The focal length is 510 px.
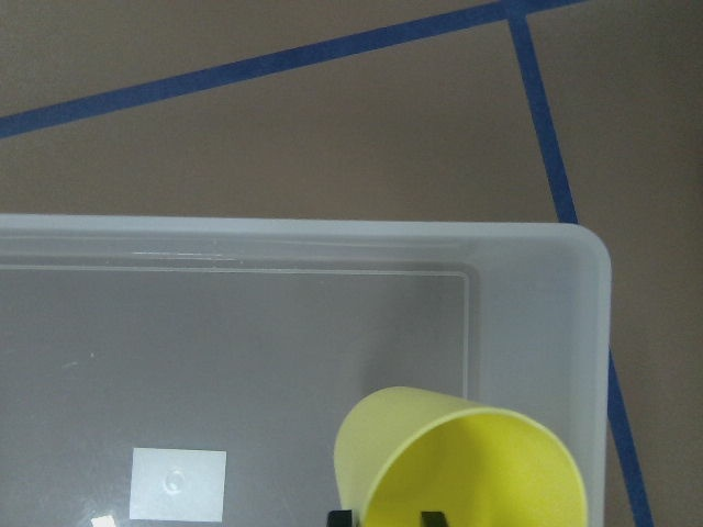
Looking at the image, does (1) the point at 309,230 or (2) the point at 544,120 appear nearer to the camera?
(1) the point at 309,230

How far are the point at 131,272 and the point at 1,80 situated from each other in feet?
0.376

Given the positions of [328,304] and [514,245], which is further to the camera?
[328,304]

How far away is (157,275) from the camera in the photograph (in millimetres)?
252

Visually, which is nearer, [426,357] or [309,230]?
[309,230]

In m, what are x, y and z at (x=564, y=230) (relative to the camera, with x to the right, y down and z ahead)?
(0.068, -0.012, 0.163)

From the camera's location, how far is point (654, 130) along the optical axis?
0.886ft

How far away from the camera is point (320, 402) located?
256 mm

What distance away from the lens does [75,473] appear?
24.7 centimetres

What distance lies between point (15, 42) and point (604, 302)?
289 mm

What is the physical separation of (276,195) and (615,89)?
18.7 centimetres

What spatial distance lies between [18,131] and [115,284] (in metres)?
0.090

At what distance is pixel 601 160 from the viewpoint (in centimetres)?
26.8

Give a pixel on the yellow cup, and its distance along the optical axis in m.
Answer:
(462,468), 0.213 m

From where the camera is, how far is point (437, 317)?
0.260 m

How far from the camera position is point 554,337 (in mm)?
189

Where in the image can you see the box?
(275, 235)

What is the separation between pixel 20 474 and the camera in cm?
24.6

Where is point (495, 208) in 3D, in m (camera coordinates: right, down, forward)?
(0.074, -0.030, 0.264)
